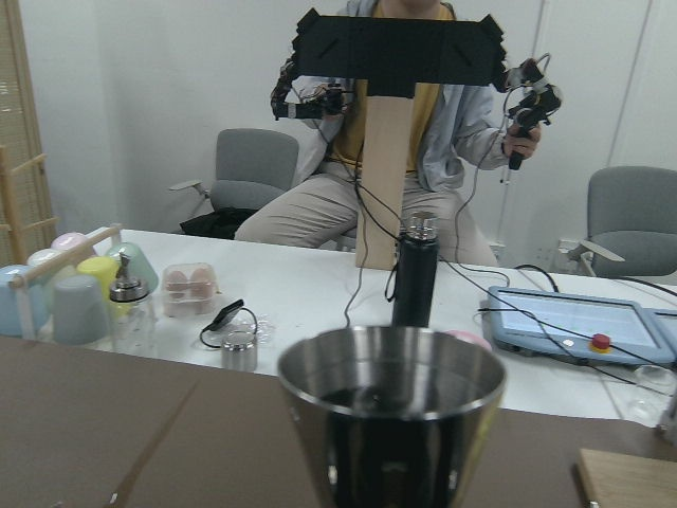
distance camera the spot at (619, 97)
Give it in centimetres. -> approximately 217.8 centimetres
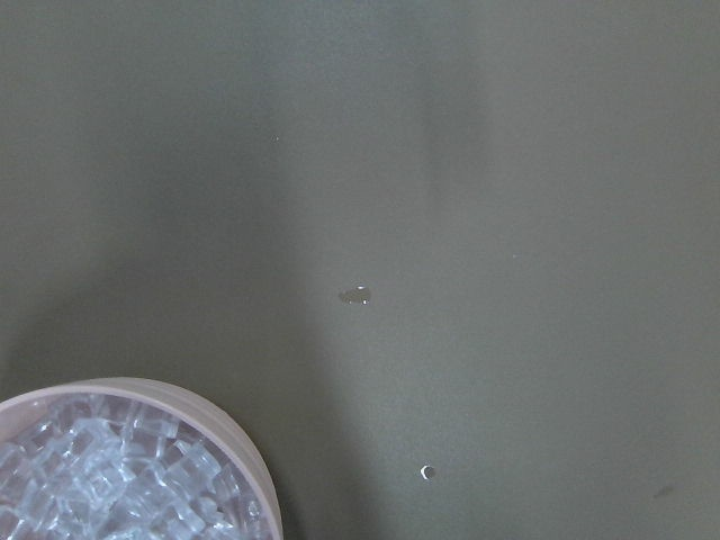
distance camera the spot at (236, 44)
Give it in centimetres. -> approximately 33.8 centimetres
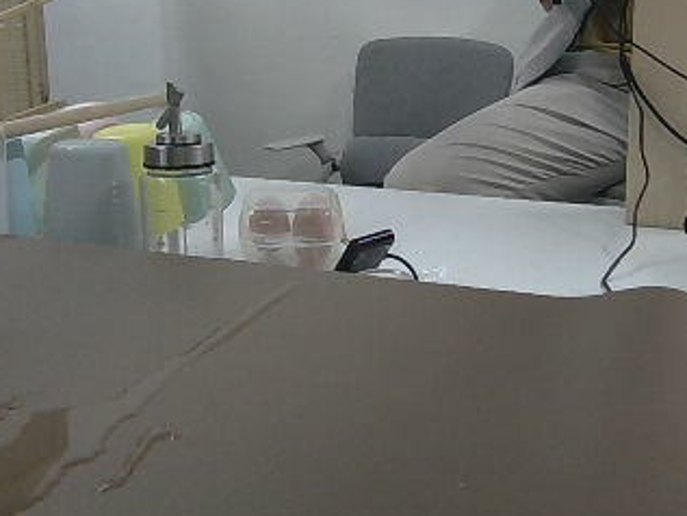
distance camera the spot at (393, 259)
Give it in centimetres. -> approximately 95.2 centimetres
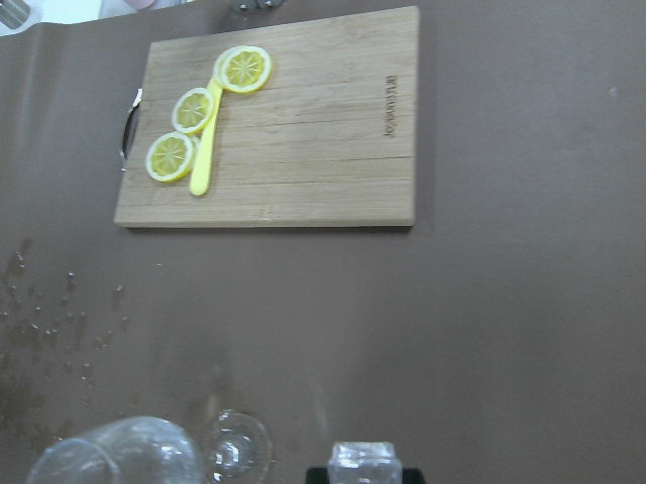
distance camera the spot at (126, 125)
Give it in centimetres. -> approximately 57.8 centimetres
